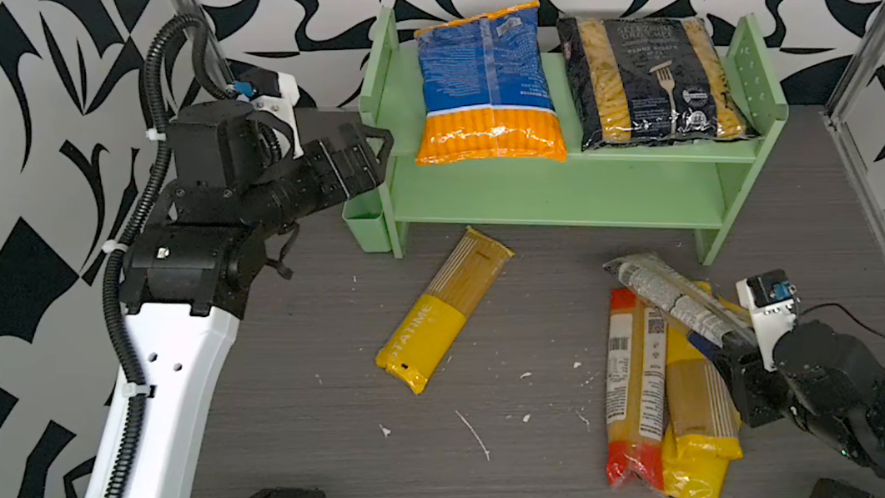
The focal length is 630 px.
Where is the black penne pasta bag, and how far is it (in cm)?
(655, 80), 80.1 cm
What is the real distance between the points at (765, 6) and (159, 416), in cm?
106.6
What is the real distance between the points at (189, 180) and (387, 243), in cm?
50.8
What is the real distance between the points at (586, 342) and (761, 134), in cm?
38.5
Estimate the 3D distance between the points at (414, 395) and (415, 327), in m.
0.095
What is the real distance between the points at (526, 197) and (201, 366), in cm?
56.1
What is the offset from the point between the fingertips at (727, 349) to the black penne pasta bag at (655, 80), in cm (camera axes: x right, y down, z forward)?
-6.4, -31.9, 8.2
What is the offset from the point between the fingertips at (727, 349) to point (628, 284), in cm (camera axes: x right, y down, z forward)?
-8.9, -5.2, 12.9
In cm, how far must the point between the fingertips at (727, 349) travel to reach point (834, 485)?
17.5
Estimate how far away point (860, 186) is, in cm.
117.9
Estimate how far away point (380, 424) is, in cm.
85.8
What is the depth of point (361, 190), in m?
0.614
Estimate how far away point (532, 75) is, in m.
0.813
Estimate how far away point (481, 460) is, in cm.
83.3
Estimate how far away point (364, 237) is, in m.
0.996
